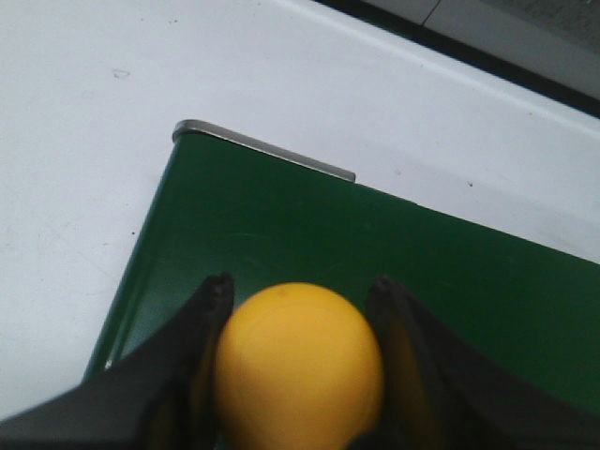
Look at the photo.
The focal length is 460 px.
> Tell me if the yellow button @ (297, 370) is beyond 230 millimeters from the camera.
no
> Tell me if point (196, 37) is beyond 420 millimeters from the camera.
no
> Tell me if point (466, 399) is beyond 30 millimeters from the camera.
yes
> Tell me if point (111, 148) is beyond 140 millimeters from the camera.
yes
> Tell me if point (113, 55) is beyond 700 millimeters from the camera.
no
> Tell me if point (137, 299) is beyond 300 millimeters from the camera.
no
